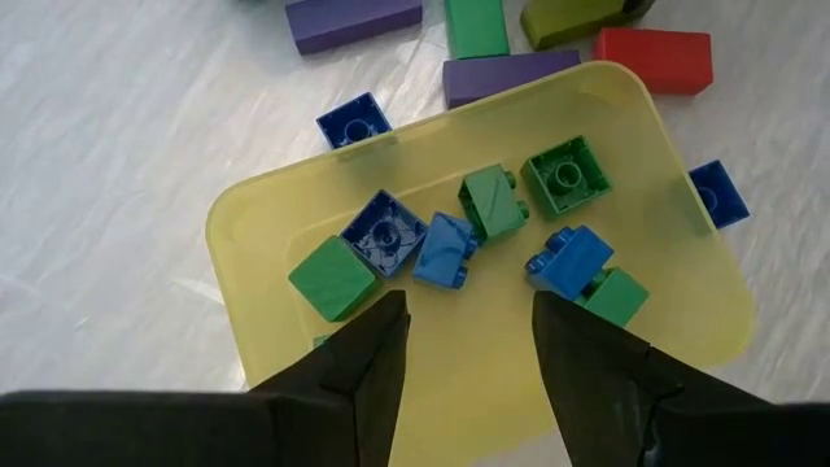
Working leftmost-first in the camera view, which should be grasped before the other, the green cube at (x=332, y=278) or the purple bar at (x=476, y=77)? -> the green cube
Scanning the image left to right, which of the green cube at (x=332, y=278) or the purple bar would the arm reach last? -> the purple bar
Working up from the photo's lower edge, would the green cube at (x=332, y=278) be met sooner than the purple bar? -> yes
